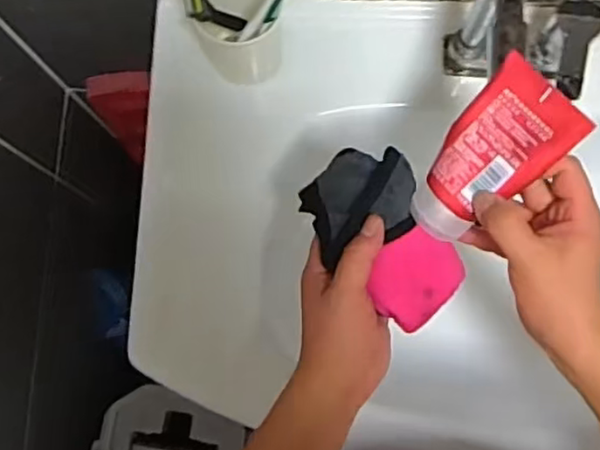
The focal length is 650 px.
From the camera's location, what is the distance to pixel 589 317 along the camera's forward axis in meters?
0.423

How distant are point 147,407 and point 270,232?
52.4 cm

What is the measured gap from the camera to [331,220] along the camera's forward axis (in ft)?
1.568

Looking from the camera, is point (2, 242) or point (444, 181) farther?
point (2, 242)

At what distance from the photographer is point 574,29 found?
60.2cm

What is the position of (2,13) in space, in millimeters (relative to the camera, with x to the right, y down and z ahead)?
(-365, -260, 818)

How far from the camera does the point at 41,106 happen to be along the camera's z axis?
97.7cm

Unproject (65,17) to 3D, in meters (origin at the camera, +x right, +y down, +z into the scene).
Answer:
(-0.316, -0.281, 0.896)

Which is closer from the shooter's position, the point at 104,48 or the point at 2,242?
the point at 2,242

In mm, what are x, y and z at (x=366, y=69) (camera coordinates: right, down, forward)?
(75, -174, 727)

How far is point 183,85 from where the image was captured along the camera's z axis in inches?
27.02

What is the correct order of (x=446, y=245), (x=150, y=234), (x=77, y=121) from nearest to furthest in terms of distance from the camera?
(x=446, y=245), (x=150, y=234), (x=77, y=121)

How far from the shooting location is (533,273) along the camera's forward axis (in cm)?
42.6

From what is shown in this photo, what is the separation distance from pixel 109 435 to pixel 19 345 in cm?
25.3

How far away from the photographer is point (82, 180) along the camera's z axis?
1103mm

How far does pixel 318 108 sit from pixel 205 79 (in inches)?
5.04

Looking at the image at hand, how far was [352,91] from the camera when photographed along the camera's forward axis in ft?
2.405

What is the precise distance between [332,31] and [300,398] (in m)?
0.428

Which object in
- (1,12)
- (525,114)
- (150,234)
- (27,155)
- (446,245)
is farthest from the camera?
(27,155)

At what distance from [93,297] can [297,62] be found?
0.654m

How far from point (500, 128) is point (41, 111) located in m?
0.751

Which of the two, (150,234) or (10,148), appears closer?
(150,234)

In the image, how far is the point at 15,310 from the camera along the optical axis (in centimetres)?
93.2
